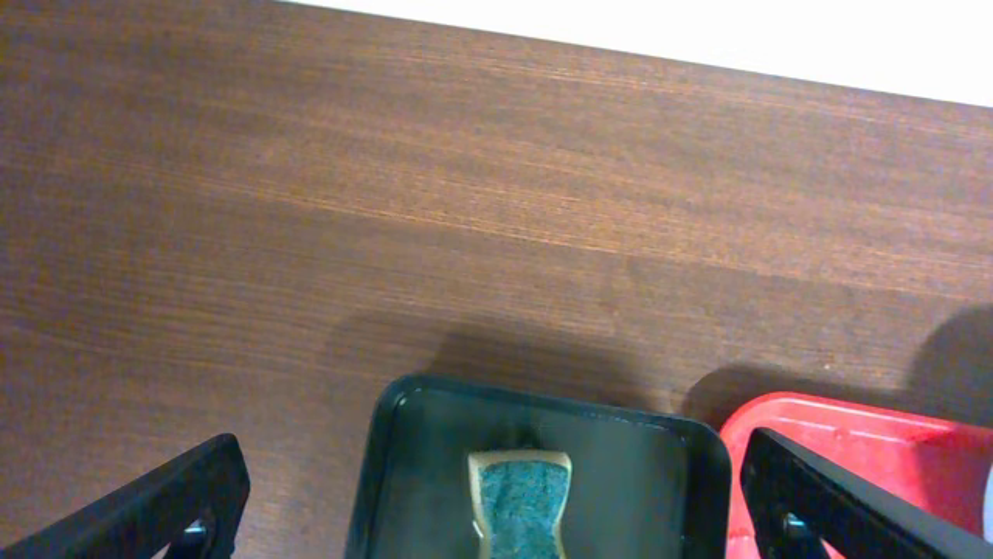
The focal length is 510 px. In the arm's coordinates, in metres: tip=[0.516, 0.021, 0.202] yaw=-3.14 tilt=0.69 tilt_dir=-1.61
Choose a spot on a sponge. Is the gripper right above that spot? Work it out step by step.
Sponge: at (518, 479)
Spot straight below the gripper: (480, 420)
Offset right in the picture ≈ 0.021 m
Offset up in the picture ≈ -0.029 m
Picture right, in the arm's axes = (cos(yaw), sin(yaw)) = (cos(-3.14), sin(-3.14)) = (-1.000, -0.002)
Picture up, in the arm's axes = (-sin(yaw), cos(yaw)) = (0.002, -1.000)
Move = offset right · picture right + offset up · picture up = 0.021 · (-1.000, -0.002) + (-0.029) · (0.002, -1.000) = (-0.021, 0.029) m
Goal = tip + move = (0.516, 0.021) + (-0.021, 0.029) = (0.495, 0.050) m
Length of the move = √((-0.021)² + 0.029²) = 0.036 m
Lined up (within 0.02 m)? 0.036 ≥ 0.02, so no
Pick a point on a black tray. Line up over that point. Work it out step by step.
Black tray: at (649, 491)
Spot straight below the gripper: (480, 420)
Offset right in the picture ≈ 0.099 m
Offset up in the picture ≈ -0.039 m
Picture right, in the arm's axes = (cos(yaw), sin(yaw)) = (cos(-3.14), sin(-3.14)) = (-1.000, -0.002)
Picture up, in the arm's axes = (-sin(yaw), cos(yaw)) = (0.002, -1.000)
Move = offset right · picture right + offset up · picture up = 0.099 · (-1.000, -0.002) + (-0.039) · (0.002, -1.000) = (-0.099, 0.039) m
Goal = tip + move = (0.516, 0.021) + (-0.099, 0.039) = (0.417, 0.060) m
Length of the move = √((-0.099)² + 0.039²) = 0.106 m
Lined up to begin with (within 0.02 m)? 0.106 ≥ 0.02, so no
